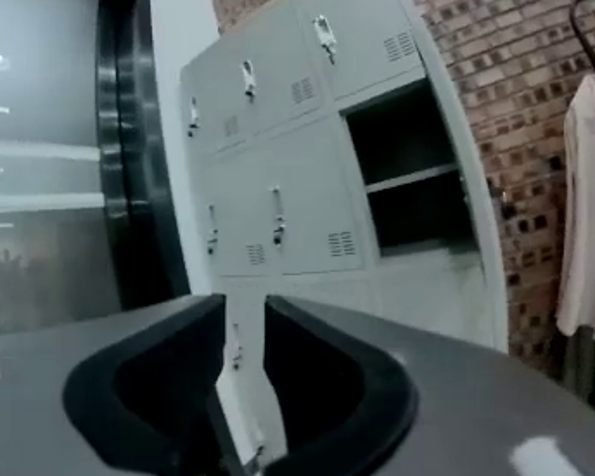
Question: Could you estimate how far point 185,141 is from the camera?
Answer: 37.1 in

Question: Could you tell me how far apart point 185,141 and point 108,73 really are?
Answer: 20.8 in

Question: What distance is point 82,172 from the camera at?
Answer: 30.1 in

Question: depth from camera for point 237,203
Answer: 34.3 in

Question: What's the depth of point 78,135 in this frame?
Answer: 29.3 in

